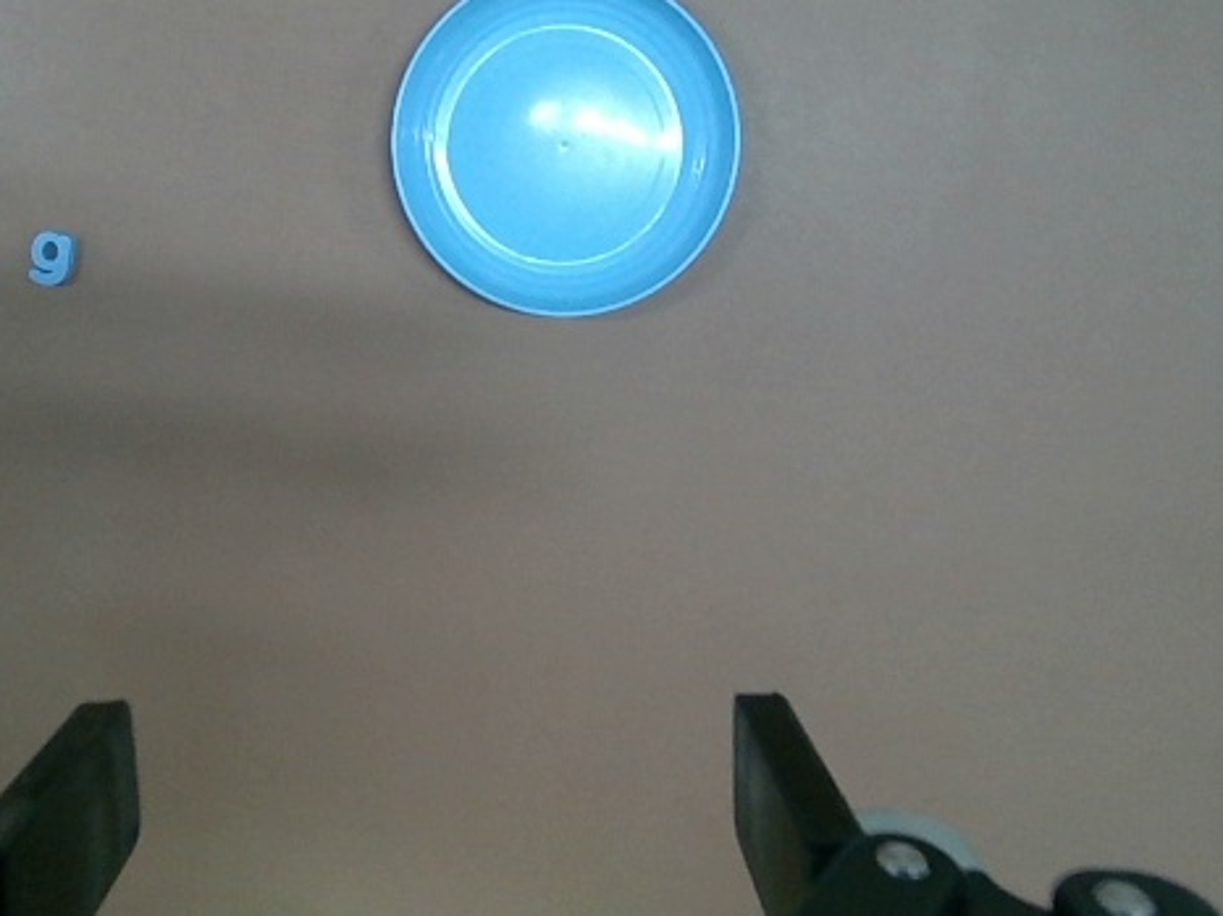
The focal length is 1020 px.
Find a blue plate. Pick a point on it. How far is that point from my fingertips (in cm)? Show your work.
Where the fingertips would meet: pixel (437, 710), depth ≈ 16.4 cm
Blue plate: pixel (565, 114), depth ≈ 59.1 cm
Ahead = object depth - fingertip depth = 59.1 - 16.4 = 42.7 cm
Right of the fingertips ≈ 4.6 cm
Down from the fingertips ≈ -19.1 cm
Distance = sqrt(ahead^2 + right^2 + down^2) = sqrt(42.7^2 + 4.6^2 + (-19.1)^2) = 47.0 cm
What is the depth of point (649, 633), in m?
0.638
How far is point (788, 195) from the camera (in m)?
0.598
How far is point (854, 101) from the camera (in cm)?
59.0
